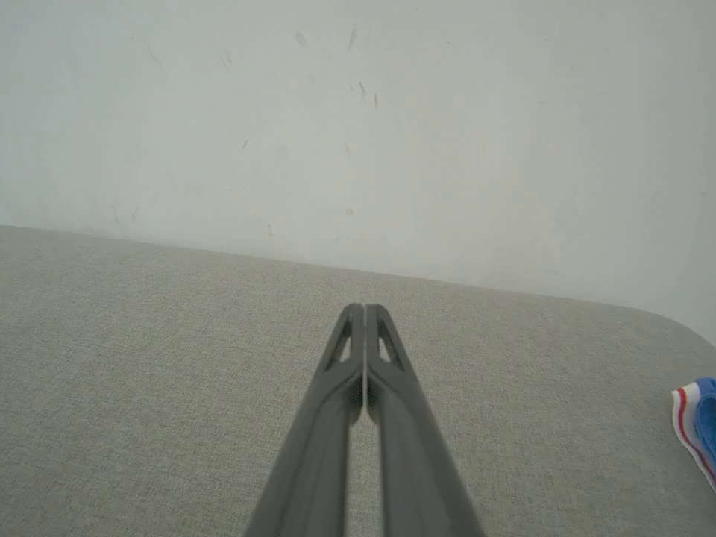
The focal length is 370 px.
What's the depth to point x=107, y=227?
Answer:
64.7 cm.
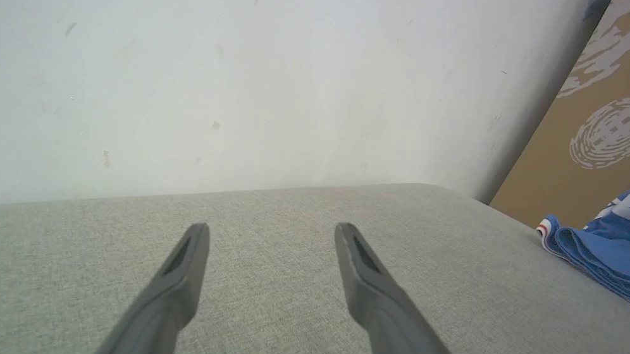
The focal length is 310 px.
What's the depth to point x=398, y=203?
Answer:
41.3 cm.
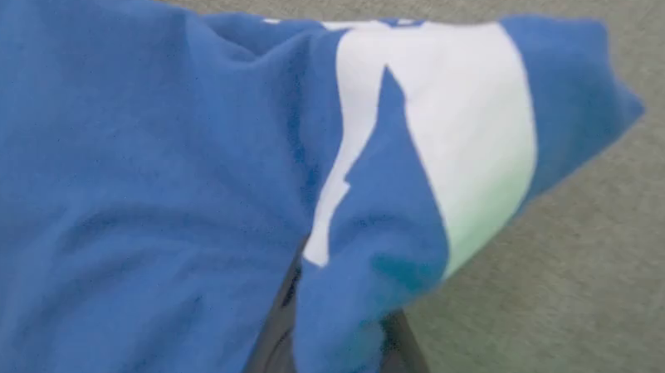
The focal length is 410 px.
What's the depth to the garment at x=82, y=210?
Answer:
10.5 cm.
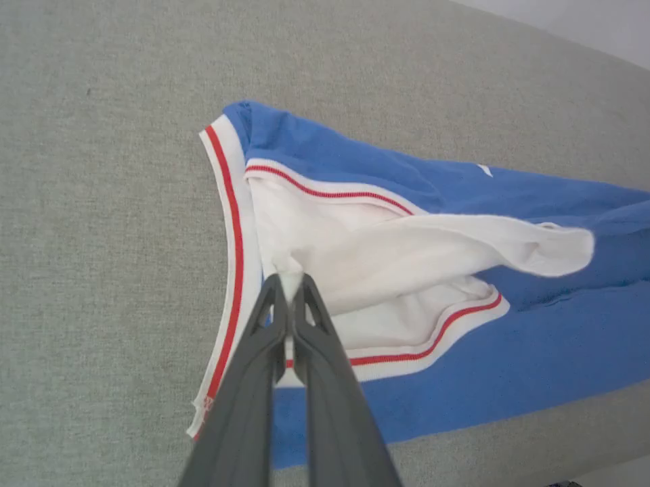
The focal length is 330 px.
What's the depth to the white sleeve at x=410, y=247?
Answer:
17.7 cm.
